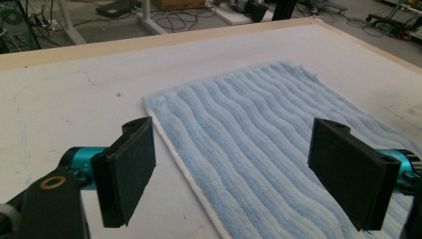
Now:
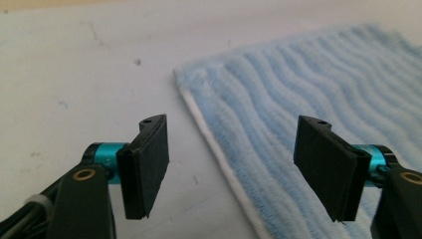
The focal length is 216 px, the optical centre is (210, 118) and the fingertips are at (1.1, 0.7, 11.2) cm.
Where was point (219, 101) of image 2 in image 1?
[171, 114]
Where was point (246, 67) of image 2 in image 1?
[190, 93]
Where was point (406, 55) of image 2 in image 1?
[306, 81]
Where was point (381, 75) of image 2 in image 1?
[285, 94]
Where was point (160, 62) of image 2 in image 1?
[133, 93]
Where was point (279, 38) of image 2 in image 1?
[217, 73]
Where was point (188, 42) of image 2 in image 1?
[153, 79]
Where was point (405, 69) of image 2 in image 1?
[304, 89]
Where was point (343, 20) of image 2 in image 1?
[265, 60]
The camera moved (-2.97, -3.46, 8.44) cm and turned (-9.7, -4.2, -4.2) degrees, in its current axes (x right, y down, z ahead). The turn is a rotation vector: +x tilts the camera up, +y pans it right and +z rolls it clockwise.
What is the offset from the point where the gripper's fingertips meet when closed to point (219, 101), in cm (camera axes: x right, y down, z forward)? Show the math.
Match in image 1: (171, 114)
Lens distortion: small
Corrected for the turn = (171, 114) rotated by (9.7, 4.2, 4.2) degrees = (188, 75)
Parallax in x = 188 − 219 = -31 px
Pixels from centre = 188 − 210 = -22 px
Depth = (focal length × move right − pixels from centre × move ahead) / parallax = (216 × (-2.97) − (-22) × 8.44) / (-31) = (-641.52 − (-185.68)) / (-31) = -455.84 / (-31) = 14.7 cm
Right of the camera = (x − centre x) × depth / focal length = (219 − 210) × 14.7 / 216 = 0.6 cm
Down from the camera = (y − centre y) × depth / focal length = (101 − 118) × 14.7 / 216 = -1.2 cm
Offset = (right, down, depth) − fingertips = (0.6, -1.2, 14.7) − (1.1, 0.7, 11.2) = (-0.5, -1.9, 3.5) cm
Between the fingers? no
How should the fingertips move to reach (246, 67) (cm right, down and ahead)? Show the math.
Match in image 1: (190, 93)
Lens distortion: small
Corrected for the turn = (190, 93) rotated by (9.7, 4.2, 4.2) degrees = (209, 54)
Parallax in x = 209 − 246 = -37 px
Pixels from centre = 209 − 210 = -1 px
Depth = (focal length × move right − pixels from centre × move ahead) / parallax = (216 × (-2.97) − (-1) × 8.44) / (-37) = (-641.52 − (-8.44)) / (-37) = -633.08 / (-37) = 17.1 cm
Right of the camera = (x − centre x) × depth / focal length = (246 − 210) × 17.1 / 216 = 2.9 cm
Down from the camera = (y − centre y) × depth / focal length = (67 − 118) × 17.1 / 216 = -4.0 cm
Offset = (right, down, depth) − fingertips = (2.9, -4.0, 17.1) − (1.1, 0.7, 11.2) = (1.8, -4.7, 5.9) cm
Between the fingers? no
